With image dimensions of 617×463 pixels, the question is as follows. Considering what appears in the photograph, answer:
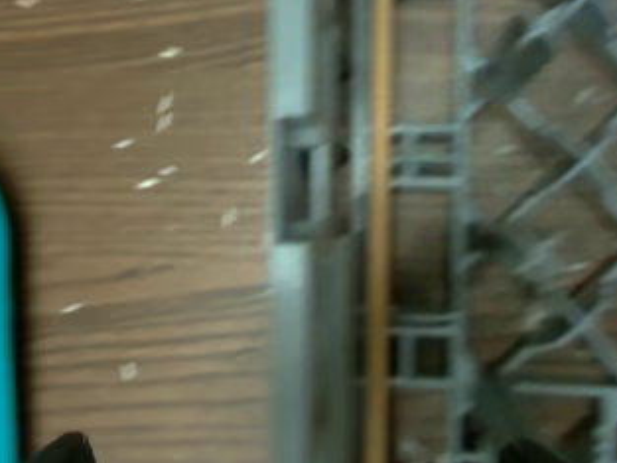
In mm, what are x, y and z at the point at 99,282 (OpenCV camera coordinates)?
(-87, 21, 264)

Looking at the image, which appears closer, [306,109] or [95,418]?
[306,109]

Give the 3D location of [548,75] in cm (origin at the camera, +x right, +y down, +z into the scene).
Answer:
(8.6, -5.6, 23.0)

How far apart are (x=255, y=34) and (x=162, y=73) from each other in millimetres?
41

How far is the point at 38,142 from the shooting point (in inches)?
10.47

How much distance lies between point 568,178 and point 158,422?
18.6cm

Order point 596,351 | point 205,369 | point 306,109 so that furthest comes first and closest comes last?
point 205,369 > point 596,351 > point 306,109

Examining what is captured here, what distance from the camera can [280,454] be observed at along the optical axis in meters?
0.15

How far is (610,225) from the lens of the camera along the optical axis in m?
0.23

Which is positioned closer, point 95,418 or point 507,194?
point 507,194

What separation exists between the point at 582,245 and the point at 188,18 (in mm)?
172

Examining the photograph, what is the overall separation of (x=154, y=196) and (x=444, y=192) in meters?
0.11

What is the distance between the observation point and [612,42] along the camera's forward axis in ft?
0.74

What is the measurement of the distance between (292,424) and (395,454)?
0.341 feet

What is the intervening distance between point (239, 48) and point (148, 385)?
0.14 metres

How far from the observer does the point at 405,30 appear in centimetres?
23.6

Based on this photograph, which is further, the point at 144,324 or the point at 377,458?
the point at 144,324

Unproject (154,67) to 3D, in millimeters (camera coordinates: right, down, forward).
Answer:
(-62, -66, 256)

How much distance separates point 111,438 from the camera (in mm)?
265

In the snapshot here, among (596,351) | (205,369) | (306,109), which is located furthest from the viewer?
(205,369)

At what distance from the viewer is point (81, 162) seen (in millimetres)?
263

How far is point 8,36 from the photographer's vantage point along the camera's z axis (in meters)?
0.27

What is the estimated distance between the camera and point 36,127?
266mm
